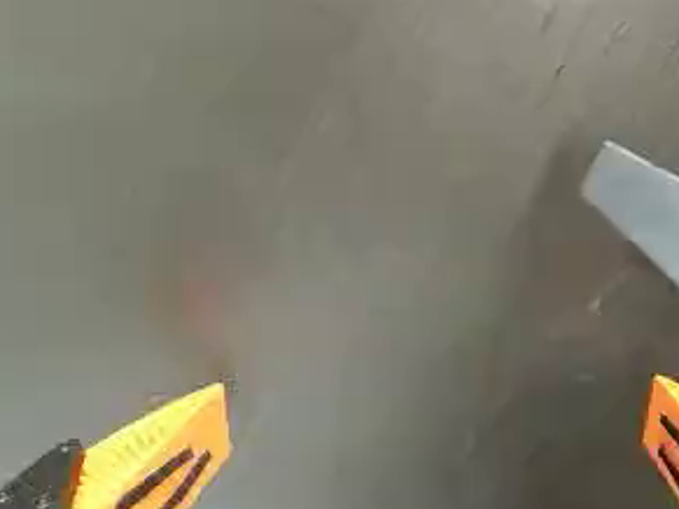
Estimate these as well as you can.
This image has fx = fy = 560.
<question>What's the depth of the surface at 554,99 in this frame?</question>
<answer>14.8 centimeters</answer>
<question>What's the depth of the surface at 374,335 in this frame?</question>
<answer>18.2 centimeters</answer>
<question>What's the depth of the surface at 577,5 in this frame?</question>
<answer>13.9 centimeters</answer>
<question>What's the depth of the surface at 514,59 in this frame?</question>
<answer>14.5 centimeters</answer>
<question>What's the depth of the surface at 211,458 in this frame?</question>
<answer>18.5 centimeters</answer>
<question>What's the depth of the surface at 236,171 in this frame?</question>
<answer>16.4 centimeters</answer>
